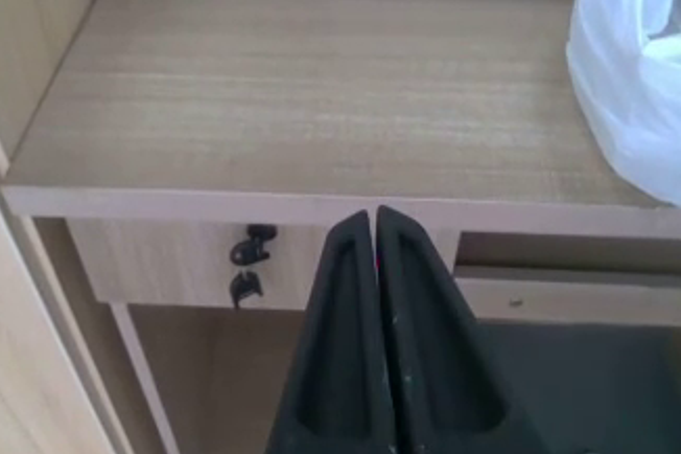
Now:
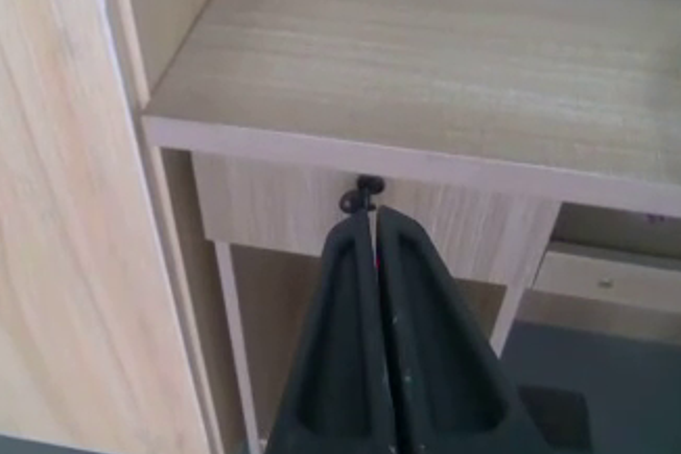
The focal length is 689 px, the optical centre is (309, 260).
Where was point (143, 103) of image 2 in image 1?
[2, 171]
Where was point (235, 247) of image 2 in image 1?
[133, 307]
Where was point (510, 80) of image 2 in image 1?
[396, 105]
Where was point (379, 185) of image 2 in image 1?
[271, 232]
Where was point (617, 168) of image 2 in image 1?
[511, 192]
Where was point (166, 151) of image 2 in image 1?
[38, 220]
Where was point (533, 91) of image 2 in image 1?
[420, 115]
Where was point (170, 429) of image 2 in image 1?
out of view
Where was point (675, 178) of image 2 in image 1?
[570, 197]
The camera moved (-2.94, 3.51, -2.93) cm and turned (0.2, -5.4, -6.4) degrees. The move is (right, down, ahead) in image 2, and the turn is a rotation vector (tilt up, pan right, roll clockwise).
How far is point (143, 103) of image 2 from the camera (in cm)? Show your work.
In image 1: (2, 171)
Lens distortion: small
With the camera's turn undone = (2, 171) rotated by (-0.2, 5.4, 6.4) degrees = (88, 148)
Shift in x = 88 − 143 = -55 px
Pixels from centre = 88 − 309 = -221 px
Depth = (focal length × move right − pixels from centre × move ahead) / shift = (689 × (-2.94) − (-221) × (-2.93)) / (-55) = (-2025.66 − 647.53) / (-55) = -2673.19 / (-55) = 48.6 cm
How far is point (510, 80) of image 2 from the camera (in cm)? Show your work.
In image 1: (396, 105)
Lens distortion: small
With the camera's turn undone = (396, 105) rotated by (-0.2, 5.4, 6.4) degrees = (480, 119)
Shift in y = 119 − 80 = 39 px
Pixels from centre = 119 − 260 = -141 px
Depth = (focal length × move down − pixels from centre × move ahead) / shift = (689 × 3.51 − (-141) × (-2.93)) / 39 = (2418.39 − 413.13) / 39 = 2005.26 / 39 = 51.4 cm
